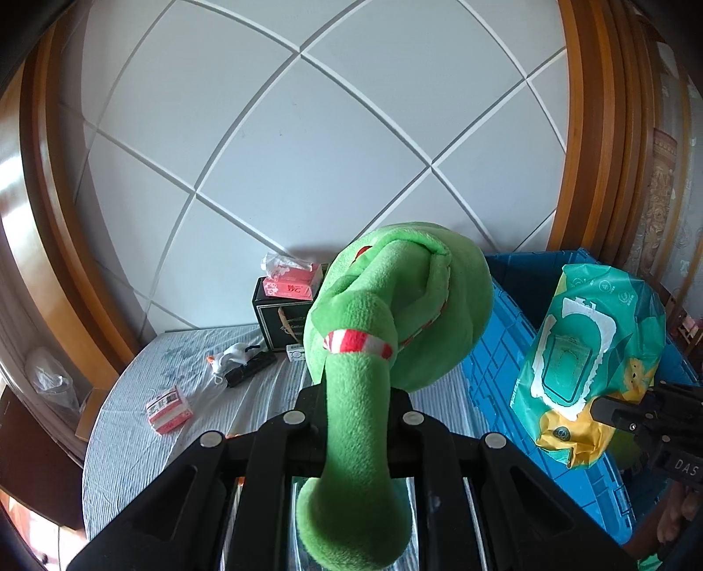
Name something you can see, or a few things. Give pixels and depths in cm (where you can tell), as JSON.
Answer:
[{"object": "blue crate", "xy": [497, 365], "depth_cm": 39.2}, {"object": "pink tissue pack", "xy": [292, 283], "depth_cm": 58.5}, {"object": "green plush toy", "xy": [396, 308]}, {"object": "black box", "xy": [281, 316], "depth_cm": 63.8}, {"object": "white toy", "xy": [233, 354], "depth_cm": 65.9}, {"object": "small pink packet", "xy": [169, 411], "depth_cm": 50.2}]

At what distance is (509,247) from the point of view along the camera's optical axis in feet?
2.540

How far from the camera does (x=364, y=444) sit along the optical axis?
67 millimetres

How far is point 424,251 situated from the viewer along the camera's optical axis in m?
0.131

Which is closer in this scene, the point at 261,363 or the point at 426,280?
the point at 426,280

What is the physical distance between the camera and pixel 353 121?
52.5 cm

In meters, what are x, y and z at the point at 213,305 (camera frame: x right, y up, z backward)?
(-0.436, -0.024, -0.782)

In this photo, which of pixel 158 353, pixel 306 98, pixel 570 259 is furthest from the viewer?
pixel 158 353

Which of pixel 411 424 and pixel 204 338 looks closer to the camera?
pixel 411 424

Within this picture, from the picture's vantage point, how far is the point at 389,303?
10.5cm

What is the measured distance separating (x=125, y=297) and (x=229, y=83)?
76.5 centimetres

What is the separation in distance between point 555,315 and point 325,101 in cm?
59.9

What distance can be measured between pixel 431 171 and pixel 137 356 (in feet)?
3.560

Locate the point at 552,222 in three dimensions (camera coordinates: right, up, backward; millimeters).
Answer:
(701, 263, -726)

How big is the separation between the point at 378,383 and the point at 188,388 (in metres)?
0.743

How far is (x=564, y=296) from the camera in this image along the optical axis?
152mm

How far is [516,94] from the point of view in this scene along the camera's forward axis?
47.3cm

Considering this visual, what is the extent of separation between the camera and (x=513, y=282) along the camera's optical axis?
551 mm
